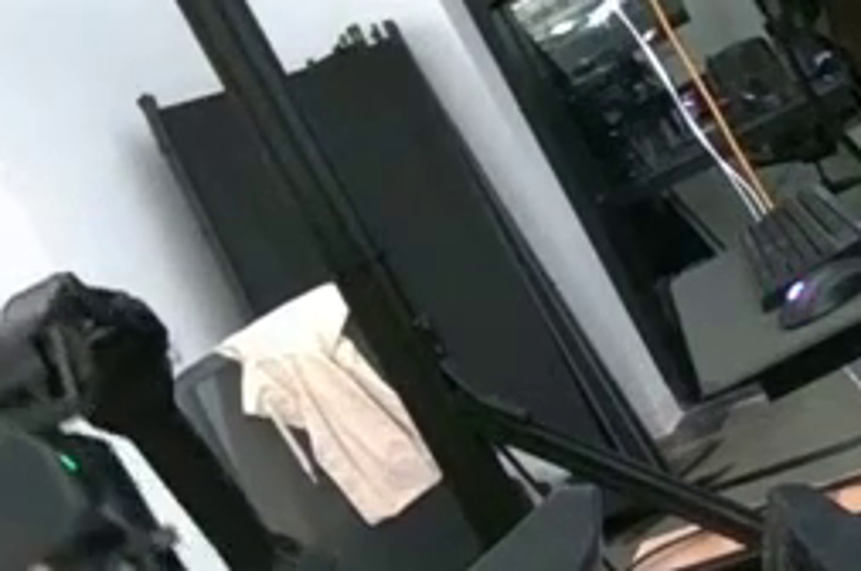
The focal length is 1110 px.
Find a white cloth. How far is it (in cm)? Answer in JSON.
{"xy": [311, 385], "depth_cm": 202.6}
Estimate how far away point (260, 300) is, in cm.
332.0
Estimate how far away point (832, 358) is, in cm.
115.8
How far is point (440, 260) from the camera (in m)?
3.528
